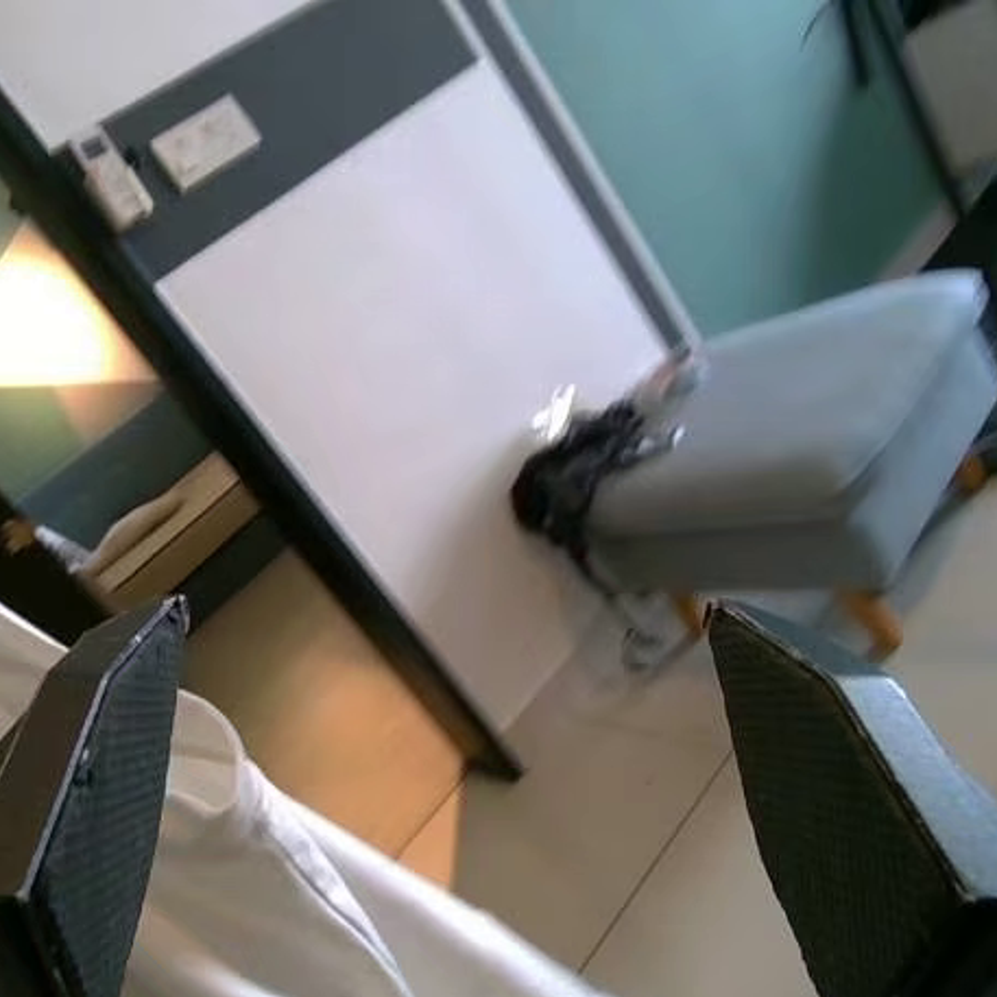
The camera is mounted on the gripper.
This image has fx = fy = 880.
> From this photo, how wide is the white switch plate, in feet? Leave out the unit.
0.3
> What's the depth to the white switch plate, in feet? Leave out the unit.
4.0
